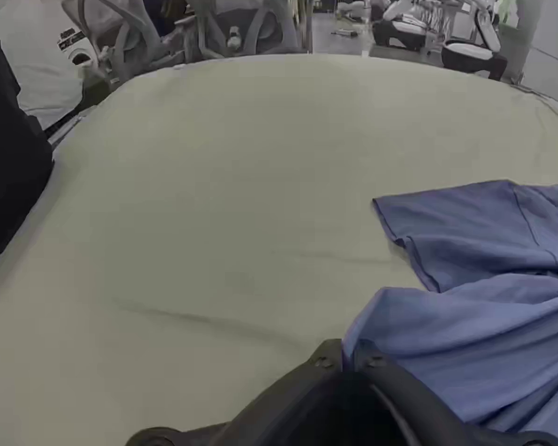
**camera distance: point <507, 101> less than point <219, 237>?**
Nope

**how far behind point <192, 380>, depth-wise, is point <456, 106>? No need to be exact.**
About 285mm

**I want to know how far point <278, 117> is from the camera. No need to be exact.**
About 470mm

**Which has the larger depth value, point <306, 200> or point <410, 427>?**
Point <306, 200>

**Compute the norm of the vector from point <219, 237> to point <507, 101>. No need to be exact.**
About 827mm

